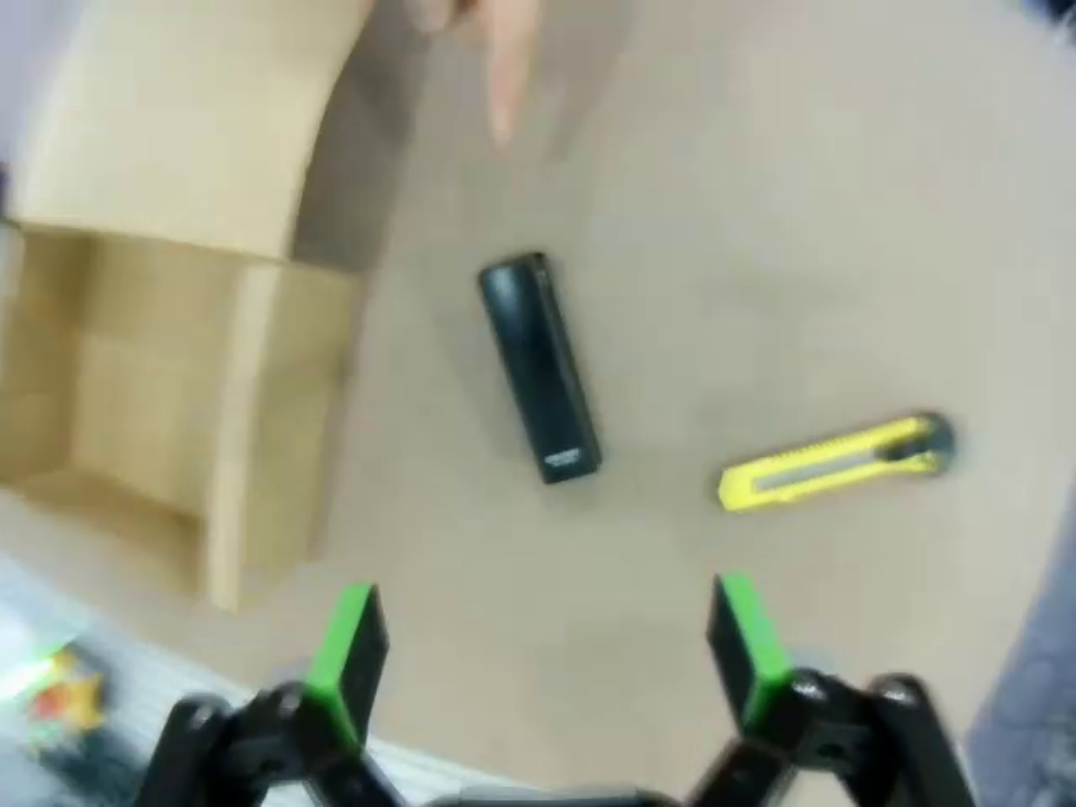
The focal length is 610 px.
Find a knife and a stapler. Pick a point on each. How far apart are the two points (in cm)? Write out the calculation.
Knife: at (838, 464), depth ≈ 31.0 cm
Stapler: at (542, 369), depth ≈ 28.3 cm
Offset in the image plane ≈ 17.1 cm
Depth offset = 31.0 - 28.3 = 2.7 cm
Distance = √(offset in the image plane² + depth offset²) = √(17.1² + 2.7²) = 17.3 cm
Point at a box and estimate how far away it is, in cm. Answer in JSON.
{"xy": [271, 421], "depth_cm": 28.1}
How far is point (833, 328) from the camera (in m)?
0.304
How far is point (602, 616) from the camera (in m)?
0.341
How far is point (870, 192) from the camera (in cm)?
28.9
